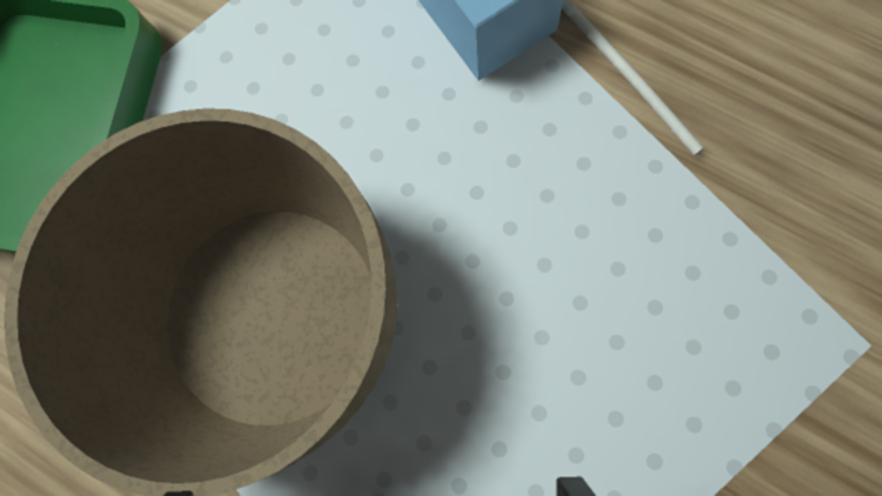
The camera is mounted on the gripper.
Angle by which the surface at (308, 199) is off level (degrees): 74
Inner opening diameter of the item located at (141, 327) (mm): 112
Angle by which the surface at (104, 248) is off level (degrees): 84
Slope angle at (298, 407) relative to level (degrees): 0
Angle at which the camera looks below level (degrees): 78
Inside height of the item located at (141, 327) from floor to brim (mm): 73
